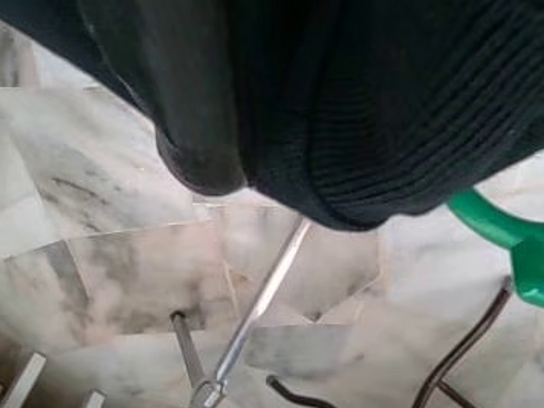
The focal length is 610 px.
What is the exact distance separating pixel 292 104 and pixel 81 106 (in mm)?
1015

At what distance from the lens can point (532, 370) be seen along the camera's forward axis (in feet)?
4.131

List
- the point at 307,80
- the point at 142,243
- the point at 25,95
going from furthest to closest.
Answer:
the point at 142,243 > the point at 25,95 > the point at 307,80

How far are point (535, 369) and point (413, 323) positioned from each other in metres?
0.286

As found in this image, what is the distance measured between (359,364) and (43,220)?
73.0 centimetres

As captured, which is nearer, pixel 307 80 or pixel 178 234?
pixel 307 80

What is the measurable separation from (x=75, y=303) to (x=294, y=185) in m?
1.373

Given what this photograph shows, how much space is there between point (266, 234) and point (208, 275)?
0.176m

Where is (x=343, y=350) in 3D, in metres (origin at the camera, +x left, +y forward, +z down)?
(-0.152, 1.314, 0.318)

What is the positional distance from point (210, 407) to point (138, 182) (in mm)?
417

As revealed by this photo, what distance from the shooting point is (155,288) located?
1289mm

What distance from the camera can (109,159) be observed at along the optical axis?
109.2 cm

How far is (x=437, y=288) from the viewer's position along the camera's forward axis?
115.7cm

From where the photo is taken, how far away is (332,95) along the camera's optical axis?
79 millimetres

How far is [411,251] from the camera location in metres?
1.110

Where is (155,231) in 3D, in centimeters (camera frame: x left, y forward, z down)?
(22.6, 118.2, 5.4)

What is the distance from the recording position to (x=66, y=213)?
1195 mm

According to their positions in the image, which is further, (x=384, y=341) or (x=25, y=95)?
(x=384, y=341)

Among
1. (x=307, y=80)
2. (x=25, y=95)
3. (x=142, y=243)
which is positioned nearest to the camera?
(x=307, y=80)

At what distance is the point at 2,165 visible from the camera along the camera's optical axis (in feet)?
3.761

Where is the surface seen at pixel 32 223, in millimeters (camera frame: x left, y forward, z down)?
(481, 1232, 41)

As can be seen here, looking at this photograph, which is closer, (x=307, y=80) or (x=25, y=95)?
(x=307, y=80)

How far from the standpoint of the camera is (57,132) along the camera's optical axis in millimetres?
1074
